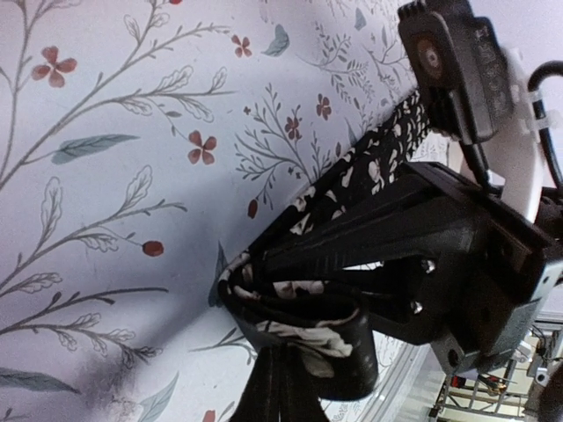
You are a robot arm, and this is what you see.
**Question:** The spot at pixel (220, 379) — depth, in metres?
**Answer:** 0.117 metres, roughly.

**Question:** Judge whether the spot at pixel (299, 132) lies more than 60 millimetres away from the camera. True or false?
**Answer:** True

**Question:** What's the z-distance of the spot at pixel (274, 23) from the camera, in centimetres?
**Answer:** That's 14.1 centimetres.

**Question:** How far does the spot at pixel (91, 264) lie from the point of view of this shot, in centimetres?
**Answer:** It's about 8.0 centimetres away.

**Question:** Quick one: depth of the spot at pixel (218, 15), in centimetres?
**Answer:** 11.3 centimetres, roughly.

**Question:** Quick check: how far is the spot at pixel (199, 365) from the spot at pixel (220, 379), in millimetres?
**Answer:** It comes to 15 millimetres.

